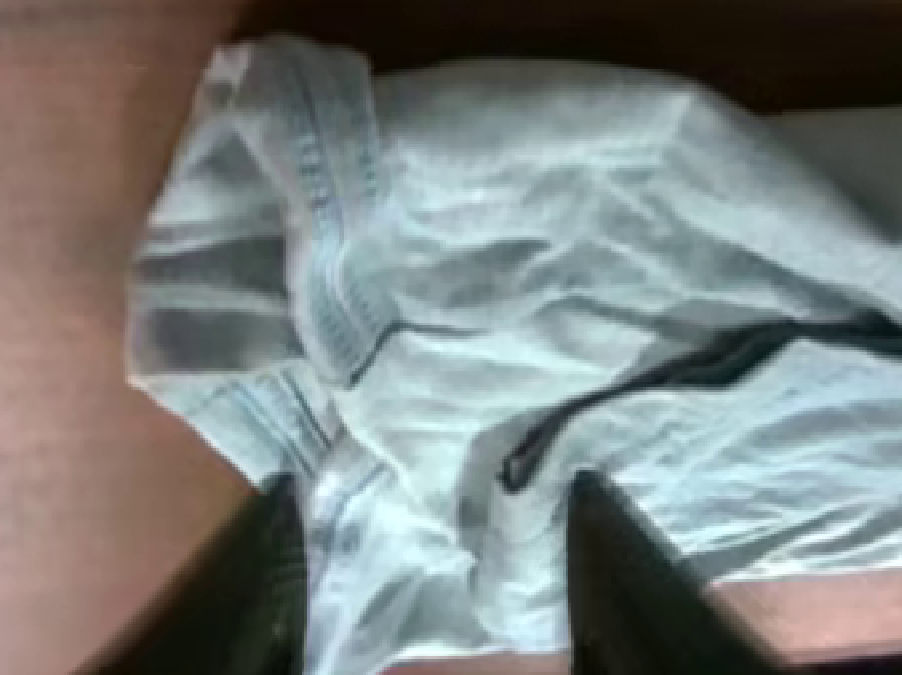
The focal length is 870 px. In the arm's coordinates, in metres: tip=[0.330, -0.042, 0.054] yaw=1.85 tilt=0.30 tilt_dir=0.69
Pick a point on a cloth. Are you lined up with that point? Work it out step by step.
Cloth: at (479, 252)
Going straight down, the gripper lands at: (400, 235)
Offset right in the image ≈ 0.013 m
Offset up in the image ≈ -0.007 m
Image right, in the arm's axes = (cos(yaw), sin(yaw)) = (cos(1.85), sin(1.85)) = (-0.276, 0.961)
Image up, in the arm's axes = (-sin(yaw), cos(yaw)) = (-0.961, -0.276)
Move = offset right * image right + offset up * image up = 0.013 * (-0.276, 0.961) + (-0.007) * (-0.961, -0.276) = (0.003, 0.014) m
Target = tip + move = (0.330, -0.042) + (0.003, 0.014) = (0.333, -0.028) m
Length of the move = sqrt(0.003^2 + 0.014^2) = 0.014 m
Lined up (within 0.02 m)? 0.014 < 0.02, so yes
